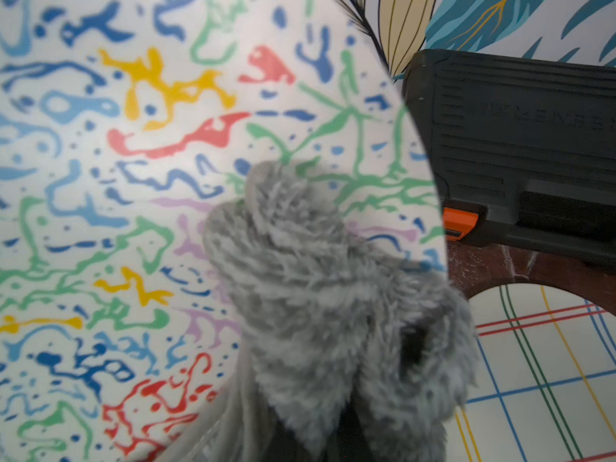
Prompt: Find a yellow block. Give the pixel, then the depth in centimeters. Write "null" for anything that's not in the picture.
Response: null

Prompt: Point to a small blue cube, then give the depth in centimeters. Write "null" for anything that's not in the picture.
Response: null

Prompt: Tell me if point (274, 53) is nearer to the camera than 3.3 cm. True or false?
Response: False

